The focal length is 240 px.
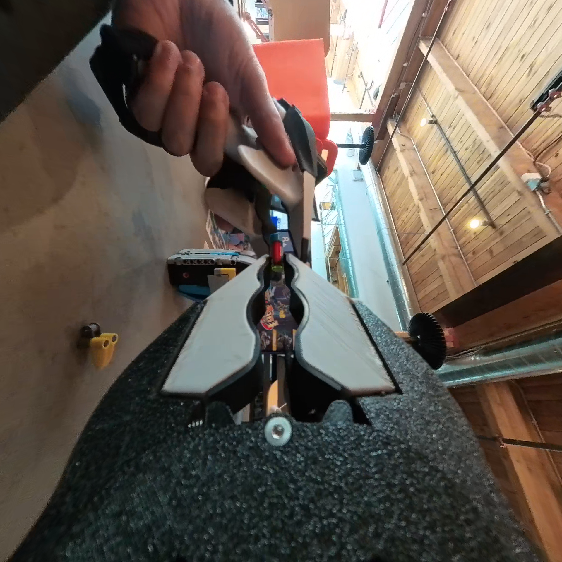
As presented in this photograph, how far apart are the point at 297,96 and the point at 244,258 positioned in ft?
2.10

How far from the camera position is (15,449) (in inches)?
4.55

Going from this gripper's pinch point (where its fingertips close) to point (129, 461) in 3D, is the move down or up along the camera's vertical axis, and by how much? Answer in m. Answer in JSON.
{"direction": "down", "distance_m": 0.053}

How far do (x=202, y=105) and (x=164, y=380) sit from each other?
6.58 inches

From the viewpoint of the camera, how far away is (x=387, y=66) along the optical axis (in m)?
4.78

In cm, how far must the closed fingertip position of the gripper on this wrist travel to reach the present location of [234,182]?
8.0

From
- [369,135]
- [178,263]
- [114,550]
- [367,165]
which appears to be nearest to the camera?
[114,550]

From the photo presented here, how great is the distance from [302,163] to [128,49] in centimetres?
11.5

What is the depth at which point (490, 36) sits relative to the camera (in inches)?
114.30

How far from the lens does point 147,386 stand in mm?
64

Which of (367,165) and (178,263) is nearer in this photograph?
(178,263)

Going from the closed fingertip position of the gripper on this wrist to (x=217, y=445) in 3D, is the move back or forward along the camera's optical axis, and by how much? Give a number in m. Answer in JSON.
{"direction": "back", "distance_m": 0.103}

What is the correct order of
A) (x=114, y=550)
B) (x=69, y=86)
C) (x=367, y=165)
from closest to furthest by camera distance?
(x=114, y=550), (x=69, y=86), (x=367, y=165)

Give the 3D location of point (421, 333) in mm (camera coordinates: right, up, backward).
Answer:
(1027, -387, -1728)

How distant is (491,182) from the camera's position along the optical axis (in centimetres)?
289.8

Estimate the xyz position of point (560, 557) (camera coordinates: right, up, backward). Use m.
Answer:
(2.345, -2.322, -1.981)

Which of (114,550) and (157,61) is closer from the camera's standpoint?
(114,550)

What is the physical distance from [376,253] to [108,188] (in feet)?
17.13

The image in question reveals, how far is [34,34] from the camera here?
0.336 feet

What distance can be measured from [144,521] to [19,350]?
132mm

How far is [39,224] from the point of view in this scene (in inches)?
4.96

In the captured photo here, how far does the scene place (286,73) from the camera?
0.71 metres

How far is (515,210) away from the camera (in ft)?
8.53

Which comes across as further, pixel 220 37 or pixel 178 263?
pixel 178 263

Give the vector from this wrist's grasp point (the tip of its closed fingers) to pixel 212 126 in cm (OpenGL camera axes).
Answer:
(-4.4, 8.8, -0.4)

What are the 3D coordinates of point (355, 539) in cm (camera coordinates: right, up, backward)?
(1.2, -4.2, -3.8)

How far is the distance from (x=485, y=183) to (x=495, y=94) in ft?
3.37
